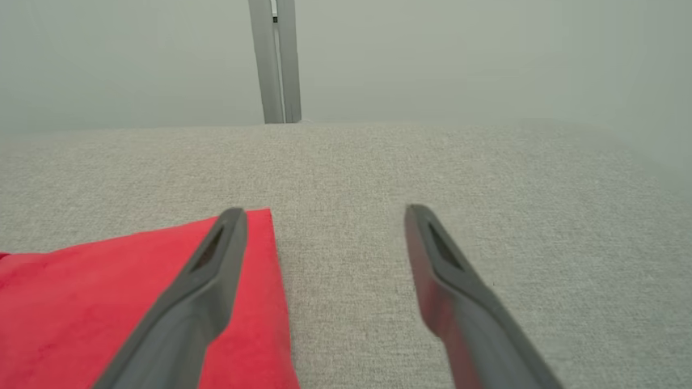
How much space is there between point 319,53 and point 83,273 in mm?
584

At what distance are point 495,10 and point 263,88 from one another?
0.419m

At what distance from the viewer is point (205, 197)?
314mm

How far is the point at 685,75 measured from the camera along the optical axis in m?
0.721

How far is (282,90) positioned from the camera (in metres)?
0.740

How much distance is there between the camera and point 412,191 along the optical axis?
0.331 m

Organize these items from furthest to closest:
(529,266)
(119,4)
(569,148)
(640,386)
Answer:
1. (119,4)
2. (569,148)
3. (529,266)
4. (640,386)

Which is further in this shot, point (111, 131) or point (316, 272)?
point (111, 131)

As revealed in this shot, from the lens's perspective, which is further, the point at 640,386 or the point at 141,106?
the point at 141,106

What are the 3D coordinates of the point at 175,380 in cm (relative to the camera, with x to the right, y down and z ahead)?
(-2.8, 3.1, 6.4)

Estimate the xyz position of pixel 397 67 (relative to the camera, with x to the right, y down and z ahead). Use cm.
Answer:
(9.0, -22.7, 71.6)

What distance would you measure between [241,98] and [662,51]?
738 mm

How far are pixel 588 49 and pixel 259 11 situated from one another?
0.562m

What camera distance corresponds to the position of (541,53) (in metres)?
0.705

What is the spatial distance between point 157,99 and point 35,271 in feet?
1.960

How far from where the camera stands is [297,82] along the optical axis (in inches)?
28.81

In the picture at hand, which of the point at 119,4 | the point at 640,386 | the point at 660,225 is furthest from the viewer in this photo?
the point at 119,4

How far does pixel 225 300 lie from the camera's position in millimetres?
85

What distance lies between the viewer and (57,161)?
1.221ft

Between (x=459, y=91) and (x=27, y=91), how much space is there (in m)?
0.824

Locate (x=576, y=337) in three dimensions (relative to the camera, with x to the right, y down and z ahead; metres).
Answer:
(0.124, 0.077, 0.225)

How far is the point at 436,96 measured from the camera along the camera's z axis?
747 millimetres

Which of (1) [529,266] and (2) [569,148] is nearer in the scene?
(1) [529,266]
